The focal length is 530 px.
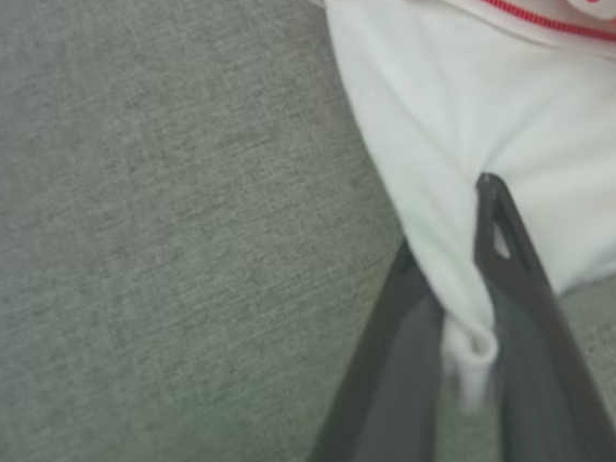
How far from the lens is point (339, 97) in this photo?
0.413 ft

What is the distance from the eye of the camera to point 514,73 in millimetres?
108

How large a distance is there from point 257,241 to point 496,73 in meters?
0.07

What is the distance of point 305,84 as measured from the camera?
0.13 m

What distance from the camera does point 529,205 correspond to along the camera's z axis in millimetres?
102

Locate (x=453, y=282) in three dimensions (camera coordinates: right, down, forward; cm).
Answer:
(2.1, 0.8, 7.7)

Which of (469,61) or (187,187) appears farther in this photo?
(187,187)

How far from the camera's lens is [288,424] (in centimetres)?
12.0

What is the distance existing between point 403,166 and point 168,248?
0.06 meters

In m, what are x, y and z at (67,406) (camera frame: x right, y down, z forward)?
(-0.049, 0.036, 0.131)

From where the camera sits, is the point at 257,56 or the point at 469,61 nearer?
the point at 469,61

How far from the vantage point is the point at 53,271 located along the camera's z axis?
13.6cm

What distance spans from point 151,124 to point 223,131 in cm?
1.8

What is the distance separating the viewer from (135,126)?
0.14 meters

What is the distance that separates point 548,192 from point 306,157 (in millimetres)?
56

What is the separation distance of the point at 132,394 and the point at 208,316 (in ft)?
0.07

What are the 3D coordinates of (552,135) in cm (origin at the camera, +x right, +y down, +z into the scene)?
(5.2, -2.0, 10.4)

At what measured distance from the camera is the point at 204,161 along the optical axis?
0.13 meters

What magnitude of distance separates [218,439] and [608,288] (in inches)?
3.49

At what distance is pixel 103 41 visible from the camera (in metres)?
0.14
